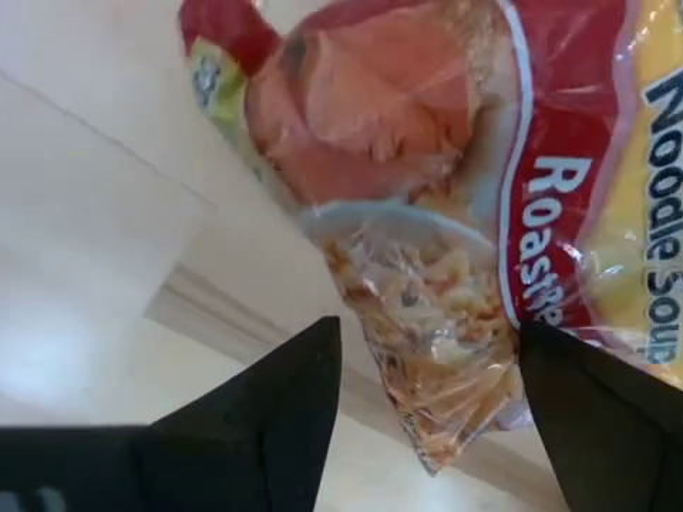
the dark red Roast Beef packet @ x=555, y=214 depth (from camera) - 8.2 cm
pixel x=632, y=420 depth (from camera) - 6.0 cm
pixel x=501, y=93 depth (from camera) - 7.2 cm
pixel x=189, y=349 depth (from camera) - 14.2 cm
